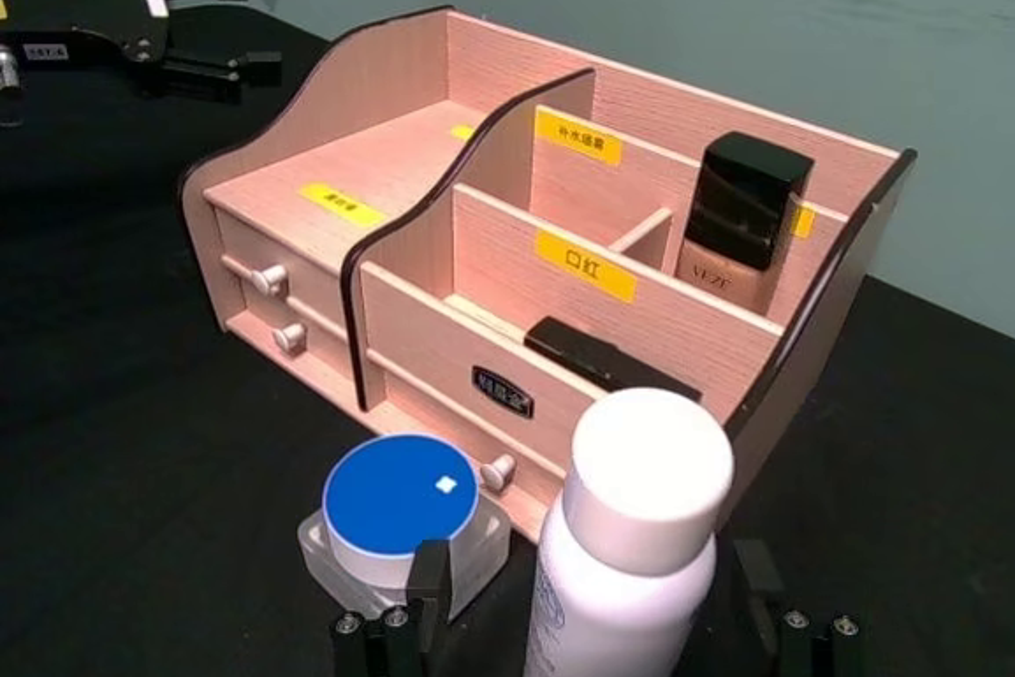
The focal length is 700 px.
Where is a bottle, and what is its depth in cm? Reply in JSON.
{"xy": [634, 500], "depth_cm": 13.9}
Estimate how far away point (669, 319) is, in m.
0.272
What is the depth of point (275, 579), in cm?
27.0
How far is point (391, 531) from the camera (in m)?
0.229
